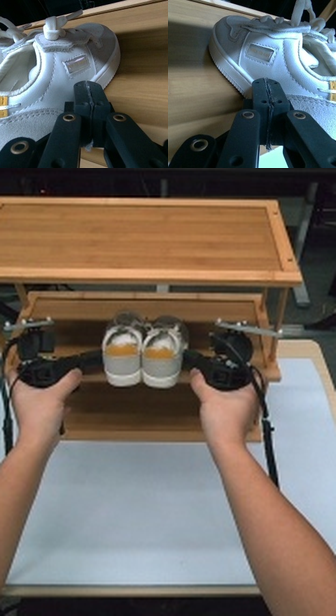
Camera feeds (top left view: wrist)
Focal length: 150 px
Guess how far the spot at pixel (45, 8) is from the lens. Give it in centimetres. Its depth is about 146.2cm.
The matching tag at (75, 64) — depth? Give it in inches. 4.1in from the camera.
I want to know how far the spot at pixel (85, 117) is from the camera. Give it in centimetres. It's 7.3cm away.
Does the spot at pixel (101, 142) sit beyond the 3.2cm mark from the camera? yes
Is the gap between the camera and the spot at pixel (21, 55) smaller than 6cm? no
